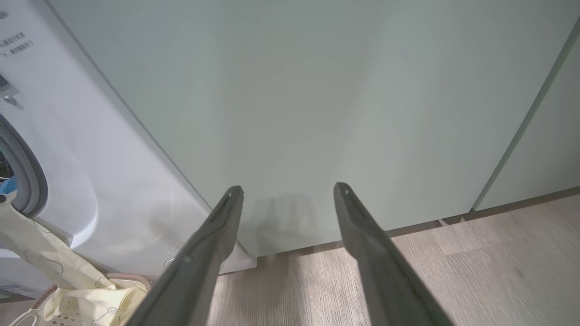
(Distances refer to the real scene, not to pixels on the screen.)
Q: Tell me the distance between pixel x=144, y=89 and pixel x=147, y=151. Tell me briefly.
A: From pixel x=144, y=89 to pixel x=147, y=151 it is 0.072 meters.
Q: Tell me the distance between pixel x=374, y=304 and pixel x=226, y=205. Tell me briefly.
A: From pixel x=374, y=304 to pixel x=226, y=205 it is 0.062 meters.
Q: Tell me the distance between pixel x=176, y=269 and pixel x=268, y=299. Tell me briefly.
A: From pixel x=176, y=269 to pixel x=268, y=299 it is 0.451 meters.
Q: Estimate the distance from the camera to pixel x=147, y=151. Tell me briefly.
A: Pixel x=147, y=151 has a depth from the camera of 0.226 meters.
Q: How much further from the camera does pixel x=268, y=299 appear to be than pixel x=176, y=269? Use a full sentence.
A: The additional distance from the camera to pixel x=268, y=299, beyond pixel x=176, y=269, is 0.379 meters.
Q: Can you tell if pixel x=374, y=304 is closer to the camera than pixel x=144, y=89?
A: yes
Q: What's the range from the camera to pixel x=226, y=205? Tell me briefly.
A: The range from the camera to pixel x=226, y=205 is 0.090 meters.
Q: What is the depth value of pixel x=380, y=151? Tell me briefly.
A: Measured from the camera, pixel x=380, y=151 is 0.263 meters away.
